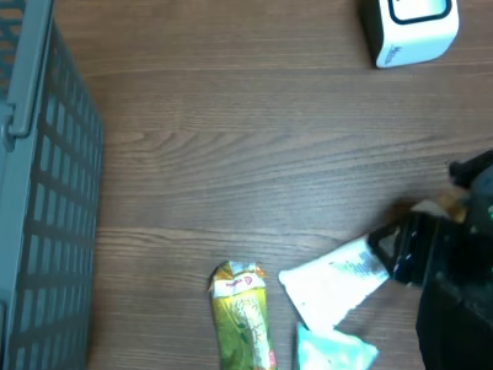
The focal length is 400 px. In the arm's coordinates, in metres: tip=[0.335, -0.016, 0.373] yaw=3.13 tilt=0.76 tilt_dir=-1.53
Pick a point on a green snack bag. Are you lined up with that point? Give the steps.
Green snack bag: at (239, 284)
Going straight down, the gripper lands at: (215, 286)
Gap right in the picture ≈ 0.025 m
Gap up in the picture ≈ 0.002 m
Picture right, in the arm's axes = (cos(yaw), sin(yaw)) = (cos(3.13), sin(3.13)) = (-1.000, 0.012)
Picture up, in the arm's axes = (-sin(yaw), cos(yaw)) = (-0.012, -1.000)
Move = gap right * picture right + gap up * picture up = 0.025 * (-1.000, 0.012) + 0.002 * (-0.012, -1.000) = (-0.025, -0.002) m
Goal = tip + move = (0.335, -0.016) + (-0.025, -0.002) = (0.310, -0.018) m
Length of the move = sqrt((-0.025)^2 + (-0.002)^2) = 0.025 m
Lined up (within 0.02 m)? 0.025 >= 0.02, so no
